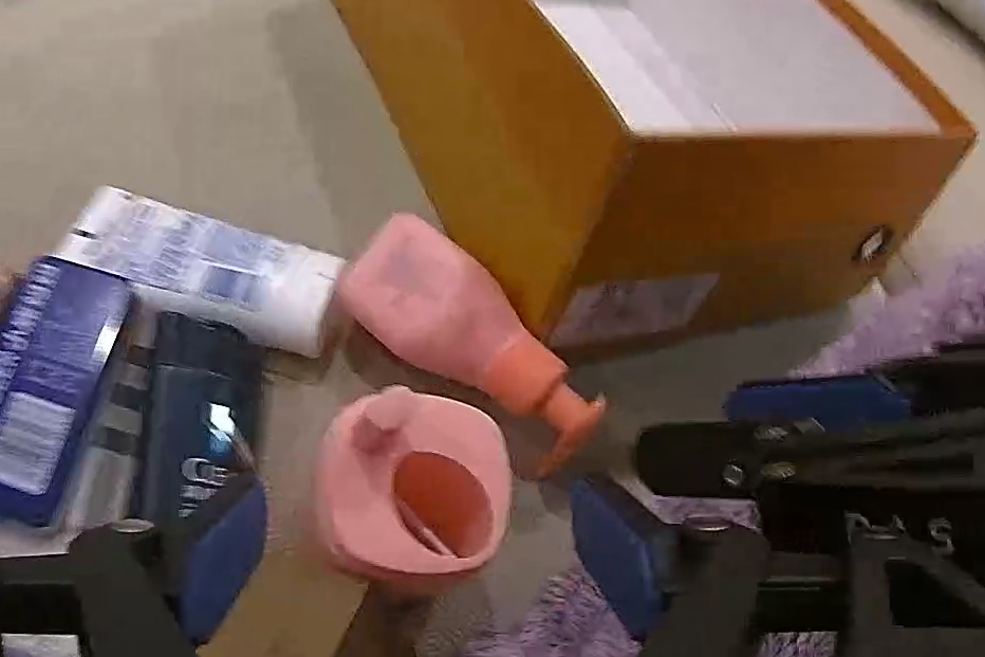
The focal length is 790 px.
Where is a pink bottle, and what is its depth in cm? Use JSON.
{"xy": [448, 316], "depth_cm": 26.7}
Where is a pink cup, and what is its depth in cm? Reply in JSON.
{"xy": [411, 496], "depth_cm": 20.9}
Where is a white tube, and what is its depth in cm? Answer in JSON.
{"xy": [205, 263], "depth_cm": 28.3}
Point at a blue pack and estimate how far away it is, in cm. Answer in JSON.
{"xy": [41, 390], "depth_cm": 23.0}
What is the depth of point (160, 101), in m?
0.381
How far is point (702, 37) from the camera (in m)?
0.453
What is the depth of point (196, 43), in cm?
42.0
